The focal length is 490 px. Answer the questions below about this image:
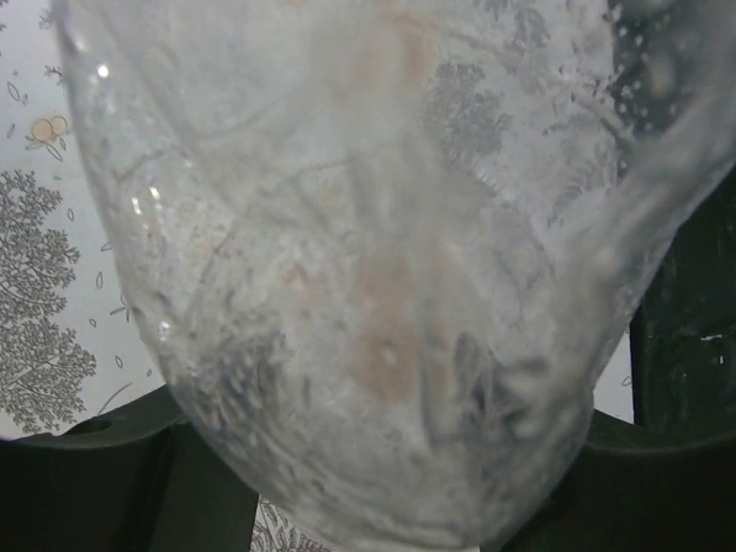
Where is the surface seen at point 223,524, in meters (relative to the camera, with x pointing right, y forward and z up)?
(-0.030, 0.099, -0.051)

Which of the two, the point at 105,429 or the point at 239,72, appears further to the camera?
the point at 239,72

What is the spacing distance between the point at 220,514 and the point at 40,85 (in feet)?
0.724

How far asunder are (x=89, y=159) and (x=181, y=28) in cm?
7.3

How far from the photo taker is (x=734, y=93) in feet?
0.849

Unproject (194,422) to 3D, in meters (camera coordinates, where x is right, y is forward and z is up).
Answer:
(-0.029, 0.081, -0.025)

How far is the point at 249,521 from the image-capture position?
0.116 metres

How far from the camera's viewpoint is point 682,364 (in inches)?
9.13

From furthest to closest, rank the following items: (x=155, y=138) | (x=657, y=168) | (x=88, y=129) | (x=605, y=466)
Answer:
(x=657, y=168) → (x=88, y=129) → (x=155, y=138) → (x=605, y=466)

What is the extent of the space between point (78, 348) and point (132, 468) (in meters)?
0.188

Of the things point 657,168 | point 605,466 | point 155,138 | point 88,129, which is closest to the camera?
point 605,466

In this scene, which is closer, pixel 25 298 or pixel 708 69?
pixel 25 298

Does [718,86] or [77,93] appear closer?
[77,93]

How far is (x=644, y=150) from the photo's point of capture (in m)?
0.253

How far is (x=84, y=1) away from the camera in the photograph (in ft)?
0.707

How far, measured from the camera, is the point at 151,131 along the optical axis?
19.7 centimetres

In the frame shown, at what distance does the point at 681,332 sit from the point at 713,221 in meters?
0.057

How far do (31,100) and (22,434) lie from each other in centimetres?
15.3

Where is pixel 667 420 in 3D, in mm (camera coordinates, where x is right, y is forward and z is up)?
(145, 231, -70)

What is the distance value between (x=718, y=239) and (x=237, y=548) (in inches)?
9.82

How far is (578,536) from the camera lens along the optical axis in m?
0.065

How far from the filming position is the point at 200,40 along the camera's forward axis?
0.651 feet

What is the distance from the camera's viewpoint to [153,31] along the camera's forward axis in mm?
202
